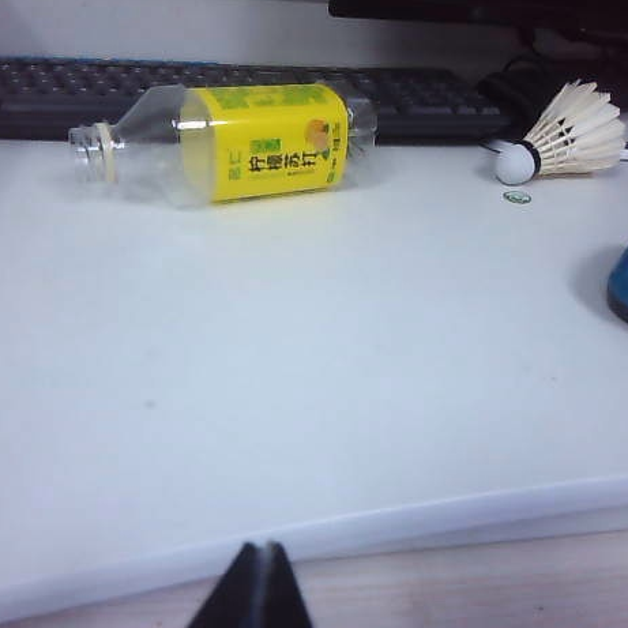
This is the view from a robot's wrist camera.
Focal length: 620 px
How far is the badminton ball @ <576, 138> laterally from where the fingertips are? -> Something like 17.7 cm to the right.
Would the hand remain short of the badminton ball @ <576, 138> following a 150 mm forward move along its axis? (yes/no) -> Yes
